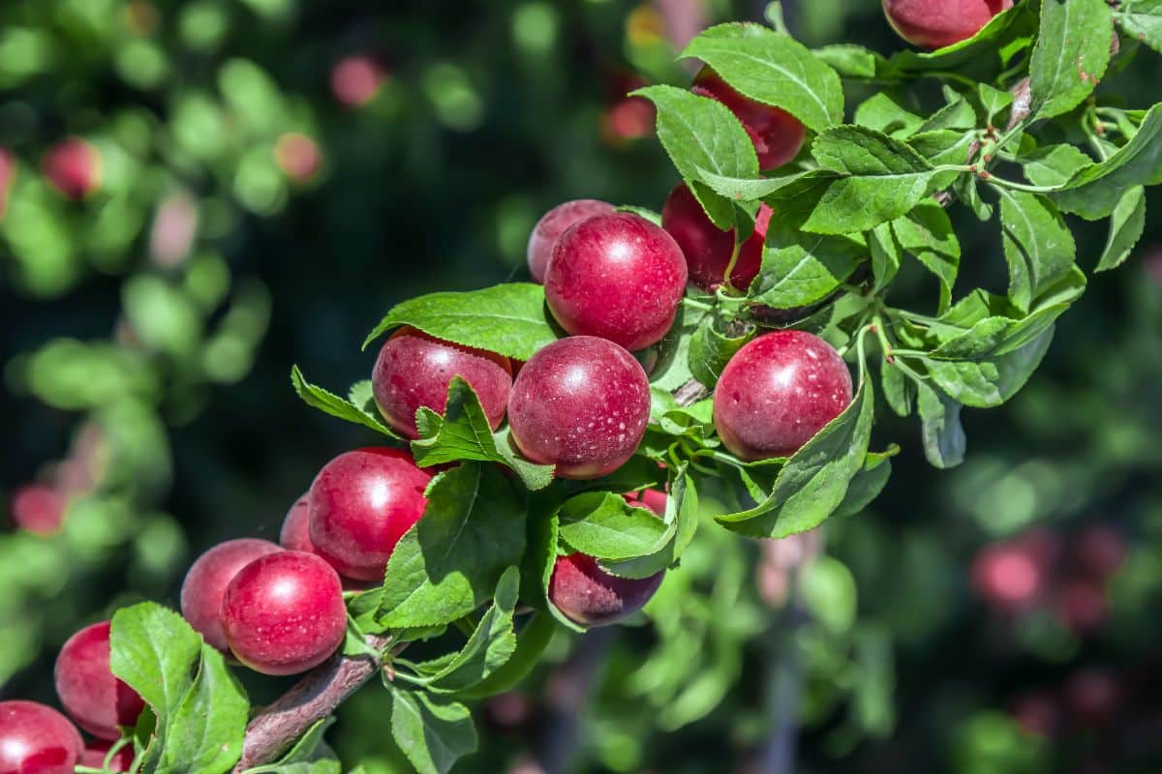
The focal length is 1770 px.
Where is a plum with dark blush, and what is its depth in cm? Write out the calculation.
Location: (779, 394)
Edge pixels: (720, 437), (836, 352)
Apparent size = sqrt((836 - 720)**2 + (437 - 352)**2) = 144 px
True size ~ 3.1 cm
Depth = focal length * true size / apparent size = 1770 * 3.1 / 144 = 38.1 cm
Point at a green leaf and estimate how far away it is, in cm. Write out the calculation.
Location: (480, 319)
Edge pixels: (384, 317), (552, 324)
Apparent size = sqrt((552 - 384)**2 + (324 - 317)**2) = 168 px
True size ~ 3.7 cm
Depth = focal length * true size / apparent size = 1770 * 3.7 / 168 = 39.0 cm
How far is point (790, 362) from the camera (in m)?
0.378
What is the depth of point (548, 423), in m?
0.371
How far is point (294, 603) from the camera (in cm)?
38.5
